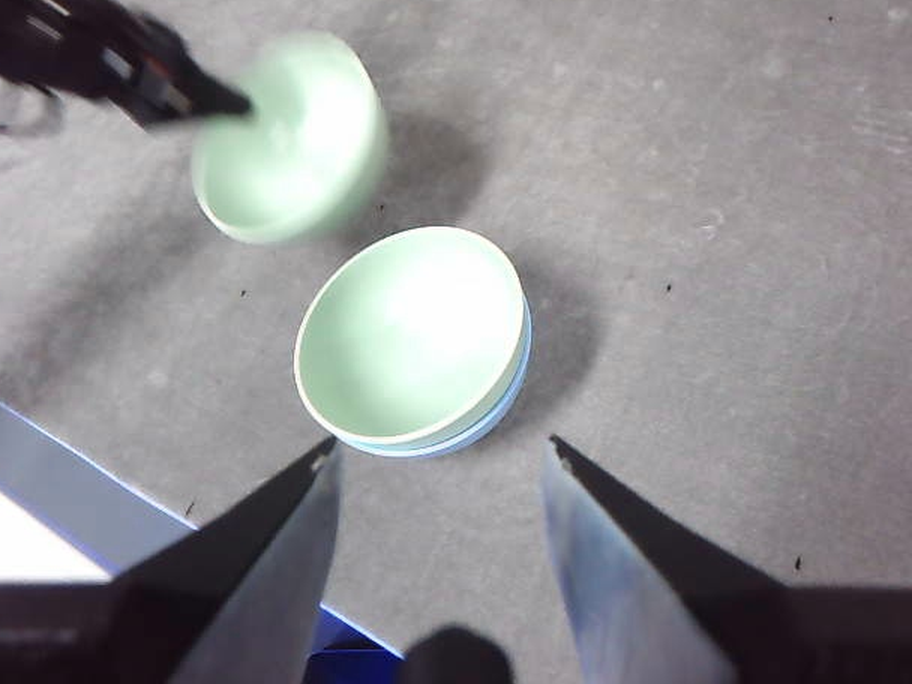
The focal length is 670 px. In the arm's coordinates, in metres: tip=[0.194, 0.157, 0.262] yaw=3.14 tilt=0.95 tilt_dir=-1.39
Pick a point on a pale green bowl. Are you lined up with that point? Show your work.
Pale green bowl: pixel (279, 174)
Going straight down, the gripper lands at: (558, 636)
Offset right in the picture ≈ -0.169 m
Offset up in the picture ≈ 0.301 m
Picture right, in the arm's axes = (cos(yaw), sin(yaw)) = (cos(3.14), sin(3.14)) = (-1.000, 0.002)
Picture up, in the arm's axes = (-sin(yaw), cos(yaw)) = (-0.002, -1.000)
Move = offset right × picture right + offset up × picture up = -0.169 × (-1.000, 0.002) + 0.301 × (-0.002, -1.000) = (0.168, -0.301) m
Goal = tip + move = (0.194, 0.157) + (0.168, -0.301) = (0.362, -0.144) m
Length of the move = √(0.168² + (-0.301)²) = 0.345 m
Lined up (within 0.02 m)? 0.345 ≥ 0.02, so no
